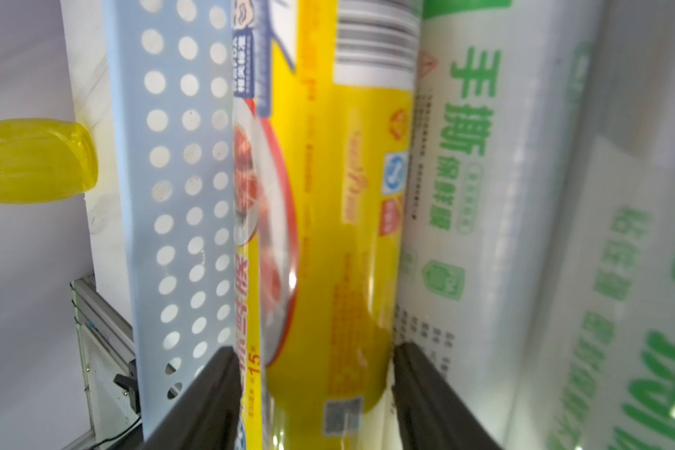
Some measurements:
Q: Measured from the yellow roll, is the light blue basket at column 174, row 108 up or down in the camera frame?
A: Up.
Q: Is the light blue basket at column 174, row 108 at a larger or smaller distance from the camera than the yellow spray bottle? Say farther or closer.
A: Closer.
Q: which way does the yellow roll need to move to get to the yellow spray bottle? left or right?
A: Left.
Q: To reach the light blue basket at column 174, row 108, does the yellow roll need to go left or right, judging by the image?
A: Left.
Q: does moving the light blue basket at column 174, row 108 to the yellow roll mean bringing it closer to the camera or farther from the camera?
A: Closer.
